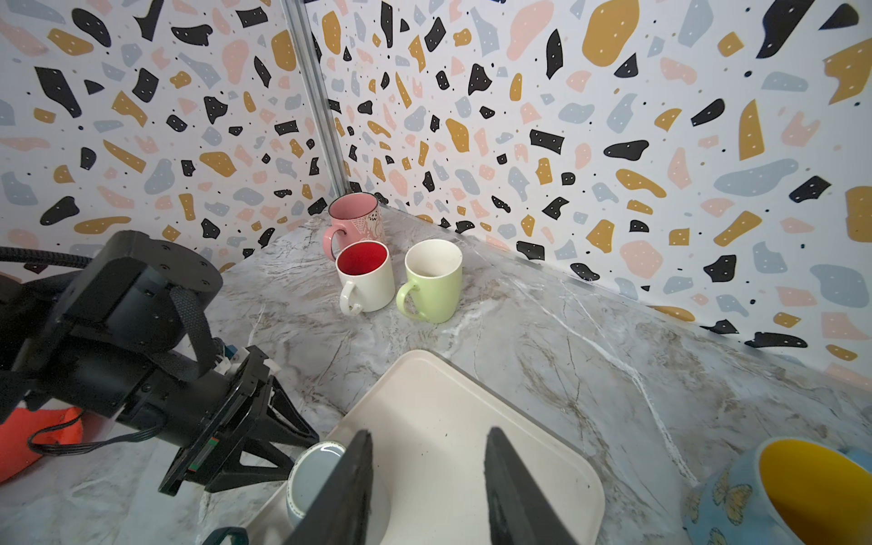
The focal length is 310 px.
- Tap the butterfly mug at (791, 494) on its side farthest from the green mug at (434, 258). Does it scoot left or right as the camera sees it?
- Left.
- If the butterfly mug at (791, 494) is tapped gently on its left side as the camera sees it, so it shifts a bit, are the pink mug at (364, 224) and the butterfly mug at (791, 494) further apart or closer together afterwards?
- Further apart.
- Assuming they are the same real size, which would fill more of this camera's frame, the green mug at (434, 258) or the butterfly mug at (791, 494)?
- The butterfly mug.
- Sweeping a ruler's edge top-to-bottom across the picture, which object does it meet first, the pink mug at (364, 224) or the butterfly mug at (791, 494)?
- The pink mug.
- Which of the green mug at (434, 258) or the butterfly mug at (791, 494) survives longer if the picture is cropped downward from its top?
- The butterfly mug.
